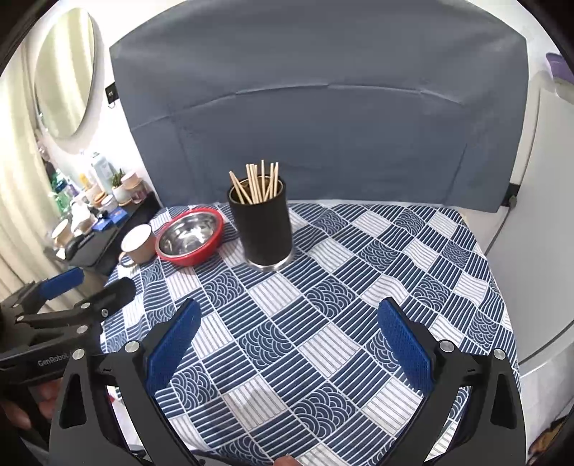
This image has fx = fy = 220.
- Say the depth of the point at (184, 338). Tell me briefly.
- 3.6 inches, roughly.
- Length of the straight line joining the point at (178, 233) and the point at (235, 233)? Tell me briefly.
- Just about 6.1 inches.
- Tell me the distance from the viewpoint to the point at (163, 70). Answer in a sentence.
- It's 14.6 inches away.
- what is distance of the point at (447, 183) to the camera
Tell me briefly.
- 18.8 inches.
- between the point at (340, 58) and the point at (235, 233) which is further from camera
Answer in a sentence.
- The point at (235, 233) is the more distant one.
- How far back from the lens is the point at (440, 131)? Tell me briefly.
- Looks like 15.3 inches.
